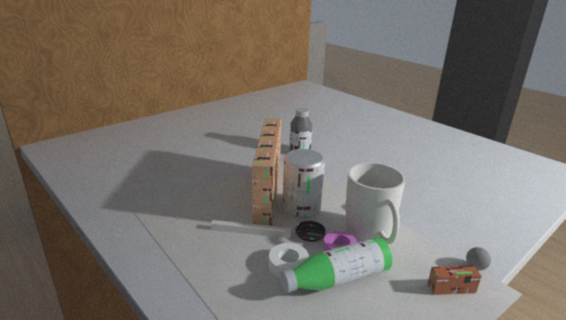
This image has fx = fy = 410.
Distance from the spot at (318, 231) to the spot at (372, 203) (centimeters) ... 12
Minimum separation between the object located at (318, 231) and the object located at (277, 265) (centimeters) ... 3
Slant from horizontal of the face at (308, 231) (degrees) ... 0
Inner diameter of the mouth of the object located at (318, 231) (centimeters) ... 5
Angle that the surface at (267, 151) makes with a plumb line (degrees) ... 90
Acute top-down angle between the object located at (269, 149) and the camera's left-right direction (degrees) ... 87
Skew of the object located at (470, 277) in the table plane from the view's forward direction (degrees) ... 84
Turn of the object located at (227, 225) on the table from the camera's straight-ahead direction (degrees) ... 83
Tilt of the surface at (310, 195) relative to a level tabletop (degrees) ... 90
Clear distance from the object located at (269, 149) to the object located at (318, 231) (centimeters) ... 4
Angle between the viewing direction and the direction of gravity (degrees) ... 63
